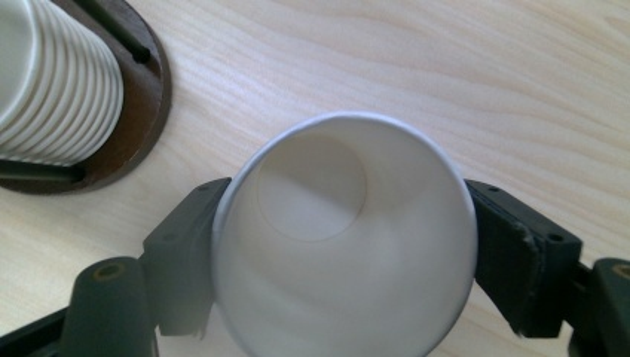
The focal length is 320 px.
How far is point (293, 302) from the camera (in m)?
0.107
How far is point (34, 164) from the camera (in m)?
0.124
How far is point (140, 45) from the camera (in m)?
0.146
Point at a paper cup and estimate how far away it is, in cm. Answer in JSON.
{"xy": [343, 228], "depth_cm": 16.4}
